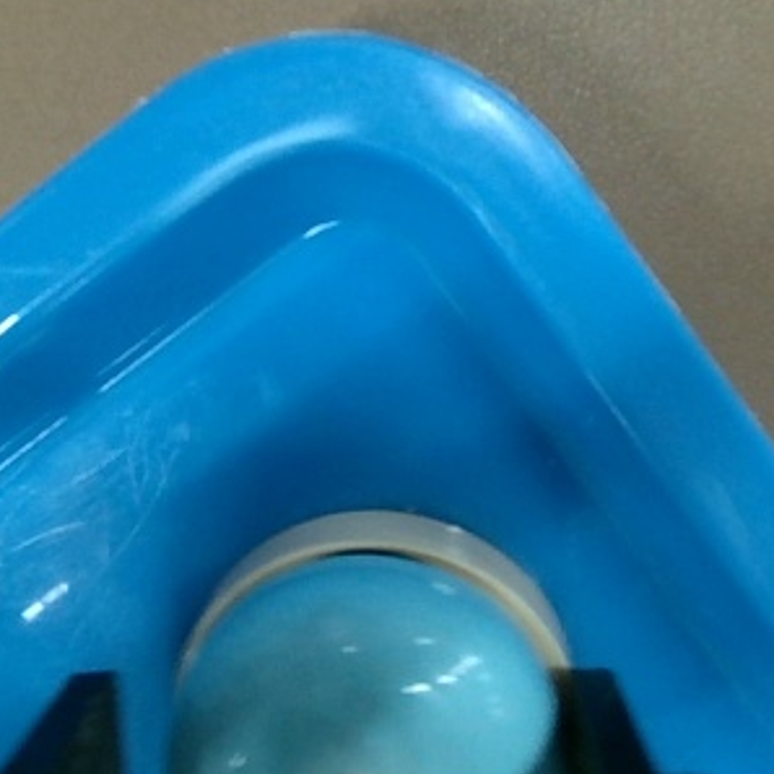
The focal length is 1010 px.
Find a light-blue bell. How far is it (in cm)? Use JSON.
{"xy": [362, 731], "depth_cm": 13.0}
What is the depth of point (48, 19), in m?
0.153
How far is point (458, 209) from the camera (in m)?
0.126
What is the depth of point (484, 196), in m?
0.122
